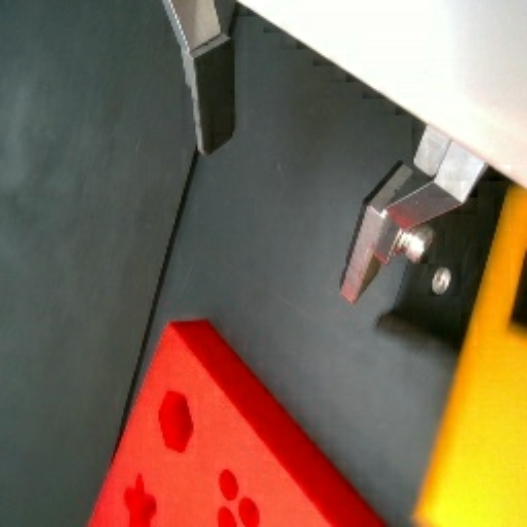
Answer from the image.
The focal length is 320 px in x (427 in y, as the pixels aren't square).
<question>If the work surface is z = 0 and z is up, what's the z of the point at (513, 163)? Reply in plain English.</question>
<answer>Its height is 0.173 metres.</answer>
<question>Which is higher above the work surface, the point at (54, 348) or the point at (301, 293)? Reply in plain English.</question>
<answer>It's the point at (54, 348).</answer>
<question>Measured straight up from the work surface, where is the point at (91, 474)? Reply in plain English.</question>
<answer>It's 0.019 metres up.</answer>
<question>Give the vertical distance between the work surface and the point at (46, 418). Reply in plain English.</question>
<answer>It's 0.060 metres up.</answer>
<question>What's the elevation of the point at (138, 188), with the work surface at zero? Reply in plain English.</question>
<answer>Its height is 0.038 metres.</answer>
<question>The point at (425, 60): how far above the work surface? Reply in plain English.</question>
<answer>It's 0.178 metres up.</answer>
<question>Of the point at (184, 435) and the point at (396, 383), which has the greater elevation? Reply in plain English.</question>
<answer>It's the point at (184, 435).</answer>
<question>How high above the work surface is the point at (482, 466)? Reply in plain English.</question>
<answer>Its height is 0.092 metres.</answer>
